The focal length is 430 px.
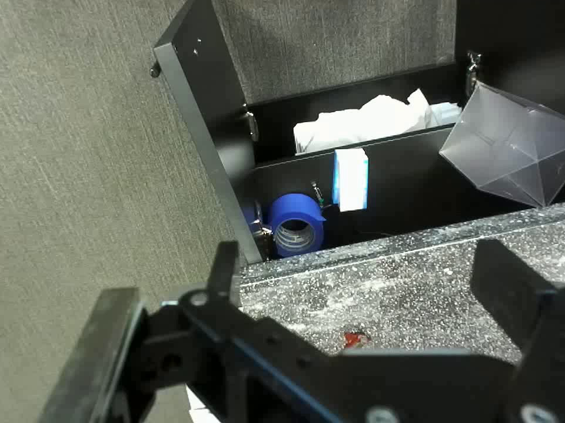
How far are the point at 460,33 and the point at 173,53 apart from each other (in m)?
0.927

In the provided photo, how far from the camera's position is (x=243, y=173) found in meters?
0.627

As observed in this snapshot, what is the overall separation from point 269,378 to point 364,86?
1130 mm

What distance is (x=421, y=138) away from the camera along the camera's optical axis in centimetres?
77.2

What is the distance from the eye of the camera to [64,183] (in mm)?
1313

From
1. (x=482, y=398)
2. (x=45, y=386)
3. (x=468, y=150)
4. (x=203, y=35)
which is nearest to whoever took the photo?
(x=482, y=398)

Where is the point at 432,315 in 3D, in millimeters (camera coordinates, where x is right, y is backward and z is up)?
(163, -466, -113)

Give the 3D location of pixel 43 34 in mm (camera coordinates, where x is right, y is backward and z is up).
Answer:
(-603, -1095, 446)

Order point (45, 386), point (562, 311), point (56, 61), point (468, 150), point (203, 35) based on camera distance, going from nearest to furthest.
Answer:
point (562, 311) < point (203, 35) < point (468, 150) < point (56, 61) < point (45, 386)

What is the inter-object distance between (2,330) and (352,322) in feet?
5.298

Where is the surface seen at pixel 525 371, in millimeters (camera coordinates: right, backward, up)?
(45, -79, -29)

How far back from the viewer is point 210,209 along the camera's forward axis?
139.3 centimetres

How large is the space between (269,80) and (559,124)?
0.736m

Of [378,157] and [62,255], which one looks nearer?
[378,157]

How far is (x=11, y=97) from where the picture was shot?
1167mm

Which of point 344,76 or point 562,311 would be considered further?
point 344,76

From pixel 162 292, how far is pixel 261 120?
0.777m

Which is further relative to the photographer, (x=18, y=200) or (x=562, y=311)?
(x=18, y=200)

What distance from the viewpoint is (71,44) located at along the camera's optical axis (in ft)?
3.645

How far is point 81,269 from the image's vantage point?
58.50 inches

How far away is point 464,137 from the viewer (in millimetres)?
768

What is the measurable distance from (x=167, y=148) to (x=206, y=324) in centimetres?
123.6

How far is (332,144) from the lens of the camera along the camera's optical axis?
41.02 inches
